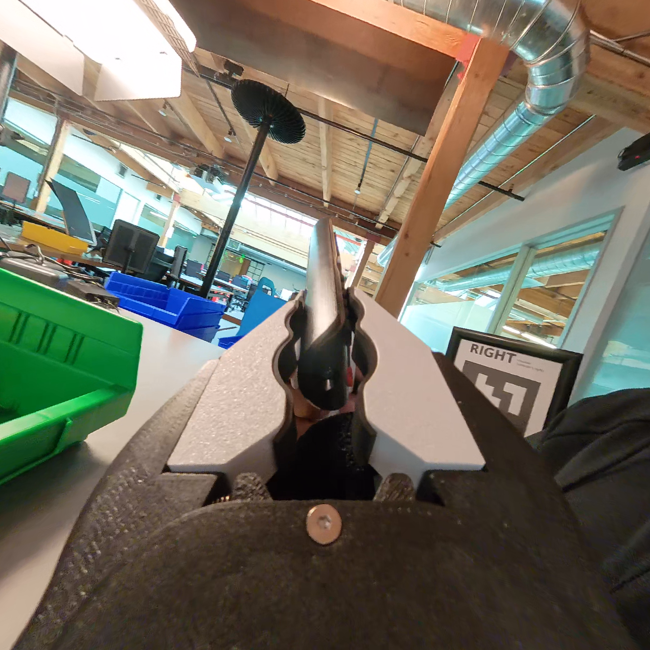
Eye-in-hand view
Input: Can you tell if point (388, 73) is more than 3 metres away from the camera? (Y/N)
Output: N
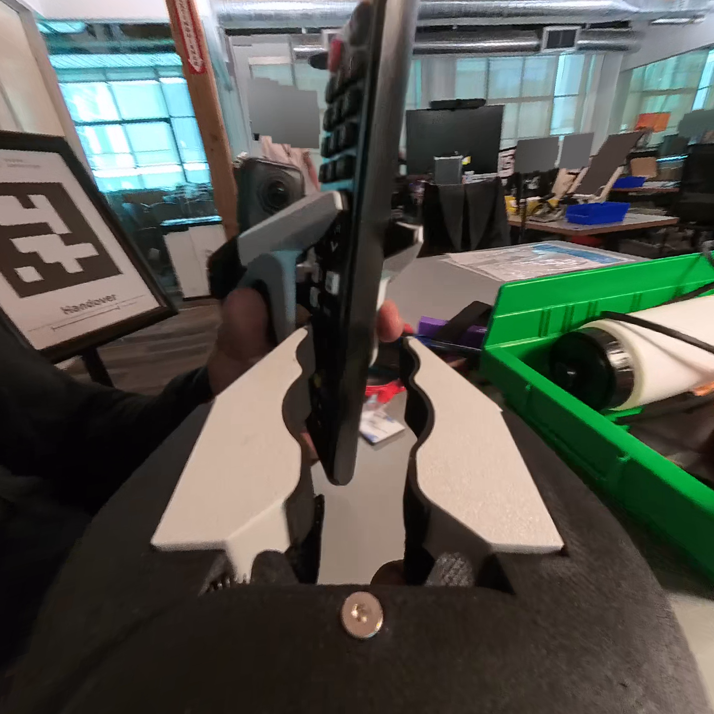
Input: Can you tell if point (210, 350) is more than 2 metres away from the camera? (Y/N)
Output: Y
